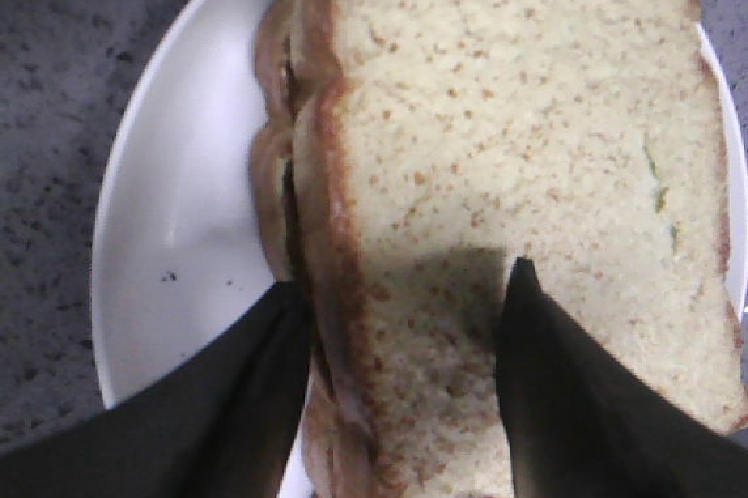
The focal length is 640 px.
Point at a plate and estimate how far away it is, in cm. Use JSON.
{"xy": [178, 263], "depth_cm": 13.6}
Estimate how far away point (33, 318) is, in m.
0.126
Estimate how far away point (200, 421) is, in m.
0.074
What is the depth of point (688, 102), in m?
0.157
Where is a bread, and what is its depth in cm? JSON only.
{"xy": [492, 81], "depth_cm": 13.0}
